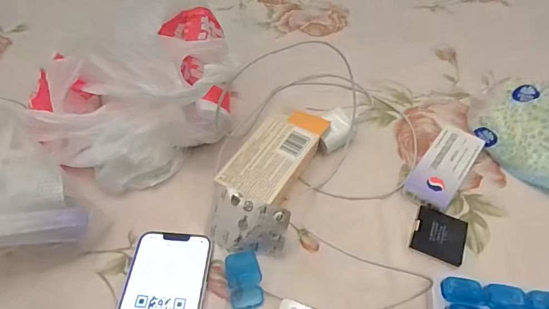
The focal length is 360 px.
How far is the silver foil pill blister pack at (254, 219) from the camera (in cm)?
34.6
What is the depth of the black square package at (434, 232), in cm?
35.4
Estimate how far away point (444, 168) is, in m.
0.390
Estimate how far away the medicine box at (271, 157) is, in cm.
39.7
